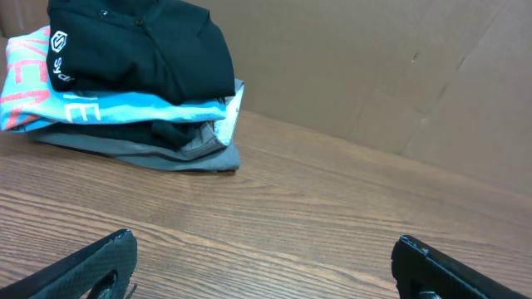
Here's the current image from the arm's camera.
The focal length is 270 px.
- the black fabric near 145,46 lateral offset from the gripper axis: Left: 0.14 m.
- the black fabric near 145,46 along-axis offset from fingertips: 0.26 m.
